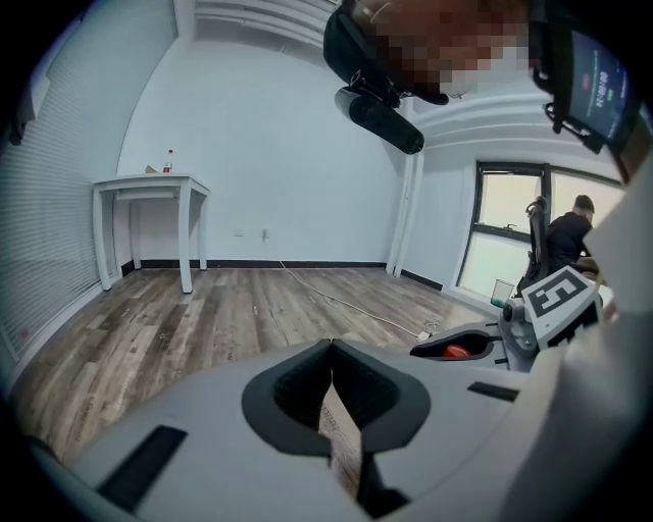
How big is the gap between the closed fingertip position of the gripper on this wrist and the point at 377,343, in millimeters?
741

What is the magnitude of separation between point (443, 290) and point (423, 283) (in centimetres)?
28.3

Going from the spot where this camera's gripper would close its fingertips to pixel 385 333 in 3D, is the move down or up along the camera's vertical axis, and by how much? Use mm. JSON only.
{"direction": "down", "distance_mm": 354}

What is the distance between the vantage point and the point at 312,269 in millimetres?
1796

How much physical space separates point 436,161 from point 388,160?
68.5cm

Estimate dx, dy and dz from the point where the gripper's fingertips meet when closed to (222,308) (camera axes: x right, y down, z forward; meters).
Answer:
(-0.620, 0.213, 0.653)

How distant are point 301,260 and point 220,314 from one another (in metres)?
1.14

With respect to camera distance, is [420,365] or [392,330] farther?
[392,330]

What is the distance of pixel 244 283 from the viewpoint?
112.8 cm

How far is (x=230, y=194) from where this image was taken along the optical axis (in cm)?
121.3

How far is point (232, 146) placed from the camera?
107.3 cm

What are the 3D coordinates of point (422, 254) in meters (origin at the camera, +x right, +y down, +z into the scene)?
(1.288, -0.110, 1.930)

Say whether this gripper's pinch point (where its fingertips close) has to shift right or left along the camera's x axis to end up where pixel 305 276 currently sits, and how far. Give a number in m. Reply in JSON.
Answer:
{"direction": "left", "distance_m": 0.246}

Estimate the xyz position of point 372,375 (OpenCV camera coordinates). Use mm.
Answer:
(23, 59, 68)

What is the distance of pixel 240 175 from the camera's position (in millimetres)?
1206

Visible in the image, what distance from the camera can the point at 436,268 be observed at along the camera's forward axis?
1775mm

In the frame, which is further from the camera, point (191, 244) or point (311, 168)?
point (311, 168)

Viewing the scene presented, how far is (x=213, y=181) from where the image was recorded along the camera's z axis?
110.5cm

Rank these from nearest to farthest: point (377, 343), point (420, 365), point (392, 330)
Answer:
point (420, 365)
point (377, 343)
point (392, 330)

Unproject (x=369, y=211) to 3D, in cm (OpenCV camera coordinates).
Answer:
(56.3, -71.0, 204.6)

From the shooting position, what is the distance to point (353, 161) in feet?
5.60

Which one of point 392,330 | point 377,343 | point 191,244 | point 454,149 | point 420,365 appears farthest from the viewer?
point 454,149

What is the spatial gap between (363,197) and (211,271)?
195.1 cm

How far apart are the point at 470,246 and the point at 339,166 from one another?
1.93m

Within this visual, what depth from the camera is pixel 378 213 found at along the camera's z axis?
213.3 centimetres

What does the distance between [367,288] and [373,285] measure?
12.1 centimetres

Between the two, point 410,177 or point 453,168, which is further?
point 410,177
